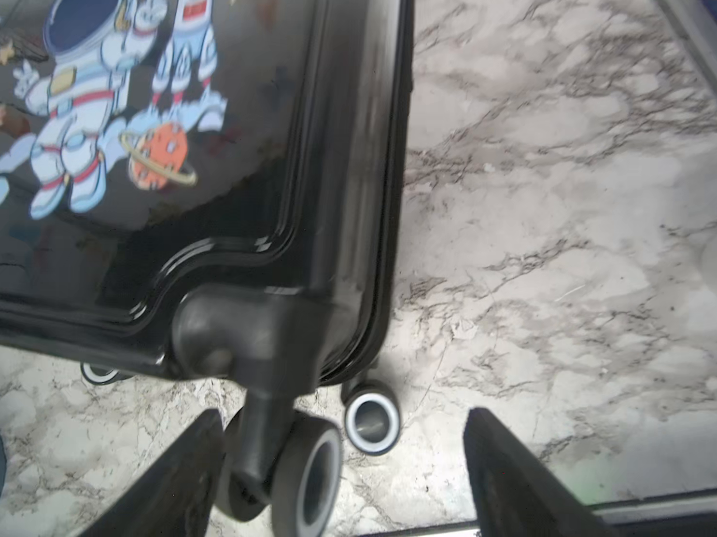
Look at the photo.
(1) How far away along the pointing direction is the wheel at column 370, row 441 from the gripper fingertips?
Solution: 13.9 cm
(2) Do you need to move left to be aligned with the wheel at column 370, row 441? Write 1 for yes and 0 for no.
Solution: 0
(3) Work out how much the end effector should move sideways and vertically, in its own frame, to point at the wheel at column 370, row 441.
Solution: right by 3.2 cm and down by 20.9 cm
